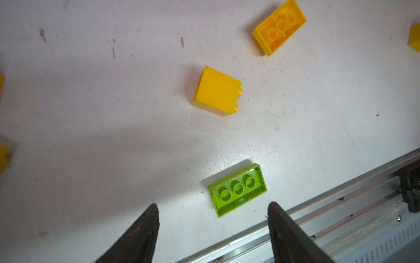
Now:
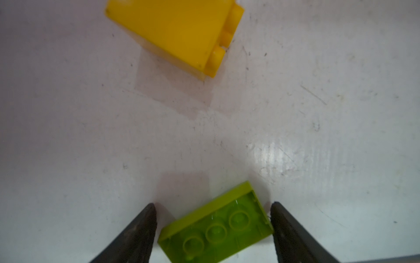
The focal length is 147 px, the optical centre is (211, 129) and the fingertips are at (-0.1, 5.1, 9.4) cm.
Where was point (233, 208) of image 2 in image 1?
[247, 175]
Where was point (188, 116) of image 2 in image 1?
[217, 135]
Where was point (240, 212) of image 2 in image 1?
[251, 177]
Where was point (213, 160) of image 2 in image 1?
[233, 156]
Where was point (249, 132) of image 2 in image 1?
[248, 137]
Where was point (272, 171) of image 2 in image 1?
[262, 155]
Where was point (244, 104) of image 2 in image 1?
[243, 124]
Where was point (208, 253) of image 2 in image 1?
[234, 200]
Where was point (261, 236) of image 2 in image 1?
[261, 193]
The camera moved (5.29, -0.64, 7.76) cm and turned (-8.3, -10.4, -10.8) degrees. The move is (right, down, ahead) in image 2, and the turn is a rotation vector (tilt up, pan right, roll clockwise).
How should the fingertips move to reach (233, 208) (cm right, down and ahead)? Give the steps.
Same point in image 1: (247, 175)
Lens distortion: small
Without the rotation = (247, 175) rotated by (8.3, 10.4, 10.8) degrees = (267, 163)
Shift in y = 163 - 208 = -45 px
Pixels from centre = 163 - 129 = 34 px
Depth = (focal length × move down - pixels from centre × move ahead) / shift = (147 × (-0.64) - 34 × 7.76) / (-45) = (-94.08 - 263.84) / (-45) = -357.92 / (-45) = 8.0 cm
Right of the camera ≈ 1.2 cm
Down from the camera ≈ 4.0 cm
From the fingertips = (right, down, depth) - fingertips = (1.2, 4.0, 8.0) - (-0.1, 5.1, 9.4) = (1.3, -1.1, -1.4) cm
Between the fingers? maybe
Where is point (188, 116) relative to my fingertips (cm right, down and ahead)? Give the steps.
Same point in image 1: (217, 135)
Lens distortion: small
Without the rotation = (217, 135) rotated by (8.3, 10.4, 10.8) degrees = (245, 117)
Shift in x = 245 - 188 = 57 px
Pixels from centre = 245 - 211 = 34 px
Depth = (focal length × move right - pixels from centre × move ahead) / shift = (147 × 5.29 - 34 × 7.76) / 57 = (777.63 - 263.84) / 57 = 513.79 / 57 = 9.0 cm
Right of the camera = (x - centre x) × depth / focal length = (188 - 211) × 9.0 / 147 = -1.4 cm
Down from the camera = (y - centre y) × depth / focal length = (116 - 129) × 9.0 / 147 = -0.8 cm
From the fingertips = (right, down, depth) - fingertips = (-1.4, -0.8, 9.0) - (-0.1, 5.1, 9.4) = (-1.3, -5.9, -0.4) cm
Between the fingers? no
